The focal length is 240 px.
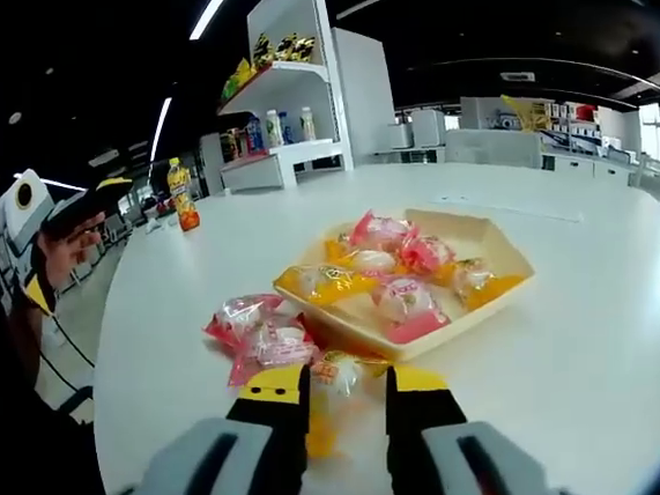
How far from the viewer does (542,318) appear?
121 mm

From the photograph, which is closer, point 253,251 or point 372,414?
point 372,414

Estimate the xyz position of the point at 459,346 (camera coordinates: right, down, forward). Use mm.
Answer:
(82, 63, 130)

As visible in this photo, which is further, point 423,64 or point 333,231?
point 423,64

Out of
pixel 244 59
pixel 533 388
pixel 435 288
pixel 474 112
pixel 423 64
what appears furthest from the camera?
pixel 474 112

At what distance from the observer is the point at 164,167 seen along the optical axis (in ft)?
17.599

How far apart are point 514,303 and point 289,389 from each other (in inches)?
6.77

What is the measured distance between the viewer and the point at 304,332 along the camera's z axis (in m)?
0.151

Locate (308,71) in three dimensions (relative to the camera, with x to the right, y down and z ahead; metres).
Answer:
(-0.108, -0.756, 0.845)

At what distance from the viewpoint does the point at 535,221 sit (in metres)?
0.261

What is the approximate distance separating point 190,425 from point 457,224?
300mm

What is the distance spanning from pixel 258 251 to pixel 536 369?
35.6cm

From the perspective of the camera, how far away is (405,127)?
227.9cm

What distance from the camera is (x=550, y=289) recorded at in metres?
0.141

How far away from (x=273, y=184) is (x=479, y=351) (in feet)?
3.132

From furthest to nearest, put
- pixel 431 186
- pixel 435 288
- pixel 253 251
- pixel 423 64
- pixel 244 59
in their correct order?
1. pixel 423 64
2. pixel 244 59
3. pixel 431 186
4. pixel 253 251
5. pixel 435 288

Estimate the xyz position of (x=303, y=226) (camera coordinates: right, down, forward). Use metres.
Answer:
(-0.047, -0.037, 0.425)

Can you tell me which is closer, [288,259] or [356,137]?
[288,259]

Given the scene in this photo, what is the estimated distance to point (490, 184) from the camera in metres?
0.484

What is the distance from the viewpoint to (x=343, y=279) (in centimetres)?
15.8

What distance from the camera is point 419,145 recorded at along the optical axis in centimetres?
221.1

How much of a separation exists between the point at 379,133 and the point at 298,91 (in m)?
2.086

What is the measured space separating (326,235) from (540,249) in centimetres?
25.1
